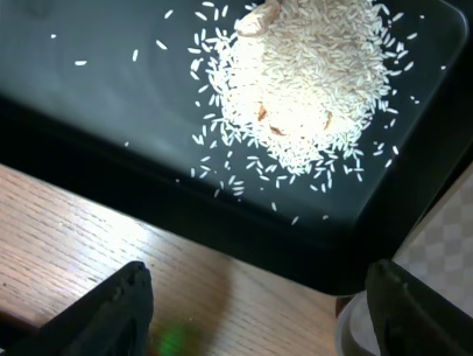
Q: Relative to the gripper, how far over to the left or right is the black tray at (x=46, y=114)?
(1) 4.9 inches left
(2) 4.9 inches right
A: 1
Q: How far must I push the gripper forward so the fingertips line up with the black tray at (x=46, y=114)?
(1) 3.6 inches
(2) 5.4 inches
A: 2
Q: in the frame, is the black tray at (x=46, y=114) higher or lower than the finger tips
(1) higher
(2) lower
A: 1
